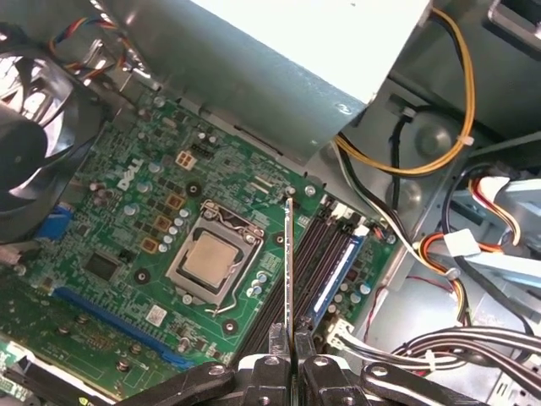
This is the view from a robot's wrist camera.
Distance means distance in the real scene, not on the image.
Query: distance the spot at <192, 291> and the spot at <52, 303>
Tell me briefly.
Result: That's roughly 9.1 centimeters.
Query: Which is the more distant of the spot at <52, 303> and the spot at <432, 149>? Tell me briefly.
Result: The spot at <432, 149> sits farther back.
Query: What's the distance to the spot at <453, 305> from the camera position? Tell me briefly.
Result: That's 27.6 centimeters.
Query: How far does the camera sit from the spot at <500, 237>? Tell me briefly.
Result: Close to 27.1 centimeters.
